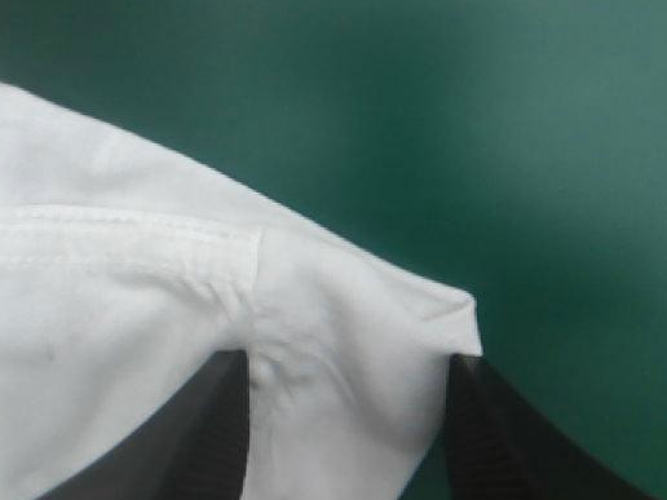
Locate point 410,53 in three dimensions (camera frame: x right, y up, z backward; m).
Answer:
(0.014, 0.035, -0.114)

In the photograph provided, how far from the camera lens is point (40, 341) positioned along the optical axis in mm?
129

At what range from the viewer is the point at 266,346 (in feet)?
0.42

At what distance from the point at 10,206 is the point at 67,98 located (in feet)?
0.08

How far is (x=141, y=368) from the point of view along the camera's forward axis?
13.0cm

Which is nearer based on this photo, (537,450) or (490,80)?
(537,450)

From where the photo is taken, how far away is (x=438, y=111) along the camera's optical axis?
0.12 metres

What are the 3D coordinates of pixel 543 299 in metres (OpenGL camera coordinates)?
(0.041, -0.010, -0.126)

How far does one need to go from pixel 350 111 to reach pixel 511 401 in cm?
5.8

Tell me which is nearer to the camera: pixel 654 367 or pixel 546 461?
pixel 546 461

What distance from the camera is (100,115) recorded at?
0.12 meters

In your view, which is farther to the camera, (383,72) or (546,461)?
(383,72)

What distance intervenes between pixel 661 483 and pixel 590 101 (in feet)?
0.27

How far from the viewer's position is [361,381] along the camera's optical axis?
0.13m

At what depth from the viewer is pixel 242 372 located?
11.3 centimetres

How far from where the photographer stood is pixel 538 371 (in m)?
0.13

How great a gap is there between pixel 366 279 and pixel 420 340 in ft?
0.05

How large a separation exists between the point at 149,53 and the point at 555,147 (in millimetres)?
77

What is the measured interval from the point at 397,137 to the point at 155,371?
2.63 inches

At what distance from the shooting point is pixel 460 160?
0.12 meters

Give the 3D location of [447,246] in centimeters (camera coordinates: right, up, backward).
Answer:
(2.2, 0.1, -12.5)
